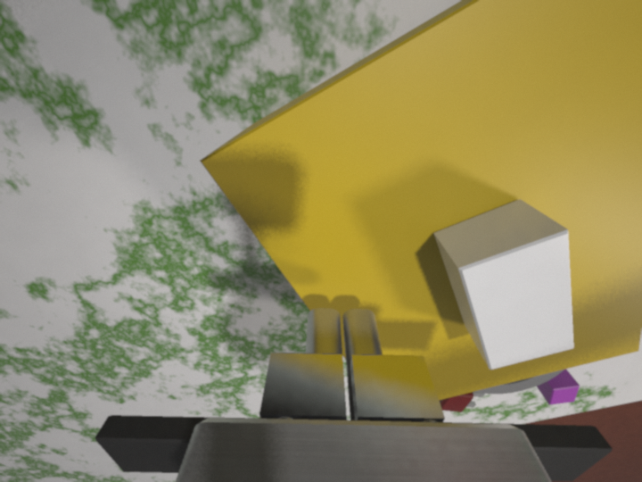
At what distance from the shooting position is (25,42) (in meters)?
0.15

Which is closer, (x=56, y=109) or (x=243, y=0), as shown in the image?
(x=243, y=0)

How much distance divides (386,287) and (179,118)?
163 mm

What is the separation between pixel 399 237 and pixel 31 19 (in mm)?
227

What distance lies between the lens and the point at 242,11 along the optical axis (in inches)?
5.74

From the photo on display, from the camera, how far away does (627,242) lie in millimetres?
115

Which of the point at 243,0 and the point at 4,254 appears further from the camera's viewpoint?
the point at 4,254

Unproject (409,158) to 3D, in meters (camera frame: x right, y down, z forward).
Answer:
(0.032, -0.030, 0.098)

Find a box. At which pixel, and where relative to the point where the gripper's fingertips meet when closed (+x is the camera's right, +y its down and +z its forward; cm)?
(452, 162), offset (3.9, -6.0, -1.9)

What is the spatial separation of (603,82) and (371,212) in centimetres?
8.2

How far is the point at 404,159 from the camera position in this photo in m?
0.10

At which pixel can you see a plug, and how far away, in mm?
[459,402], 307 mm

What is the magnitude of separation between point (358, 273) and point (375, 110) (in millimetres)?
68

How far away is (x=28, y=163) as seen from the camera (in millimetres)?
190

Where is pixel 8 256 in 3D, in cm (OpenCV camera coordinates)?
(-26.3, 1.3, 23.1)

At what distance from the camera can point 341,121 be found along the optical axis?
0.302 ft

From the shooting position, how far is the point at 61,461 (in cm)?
43.8

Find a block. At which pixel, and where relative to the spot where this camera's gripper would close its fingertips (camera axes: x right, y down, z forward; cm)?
(511,282), offset (5.7, -1.7, -2.4)

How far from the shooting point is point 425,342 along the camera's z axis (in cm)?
14.9

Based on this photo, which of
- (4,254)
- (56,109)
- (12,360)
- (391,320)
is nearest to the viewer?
(391,320)
